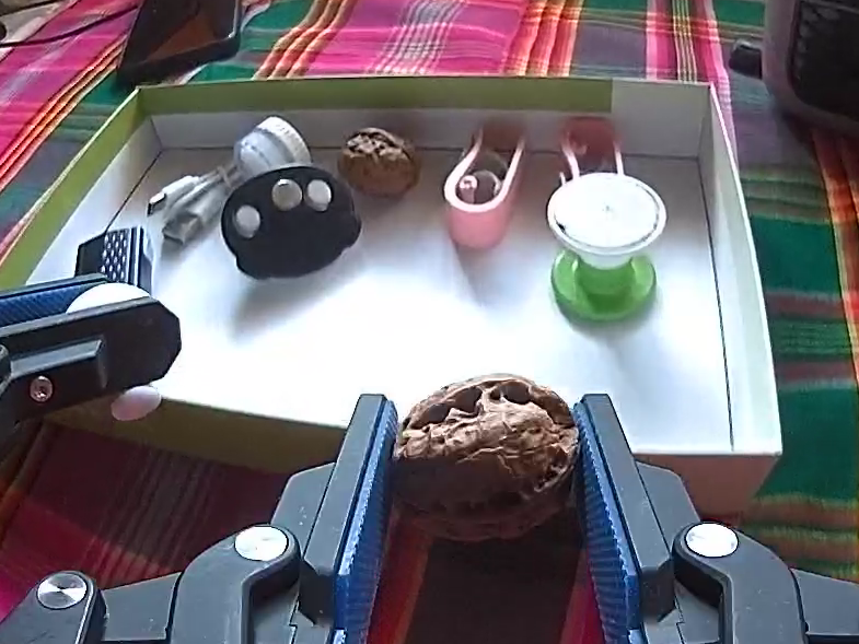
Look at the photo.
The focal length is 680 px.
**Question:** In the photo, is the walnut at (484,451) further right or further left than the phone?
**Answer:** right

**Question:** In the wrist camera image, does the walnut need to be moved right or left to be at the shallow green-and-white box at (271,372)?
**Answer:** left

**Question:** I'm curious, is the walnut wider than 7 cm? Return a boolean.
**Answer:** false

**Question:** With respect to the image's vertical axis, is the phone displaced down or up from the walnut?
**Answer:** up

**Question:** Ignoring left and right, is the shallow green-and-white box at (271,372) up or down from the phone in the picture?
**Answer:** down

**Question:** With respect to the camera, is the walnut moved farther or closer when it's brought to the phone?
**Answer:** farther

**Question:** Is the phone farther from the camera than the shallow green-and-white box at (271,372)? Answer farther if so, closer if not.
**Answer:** farther

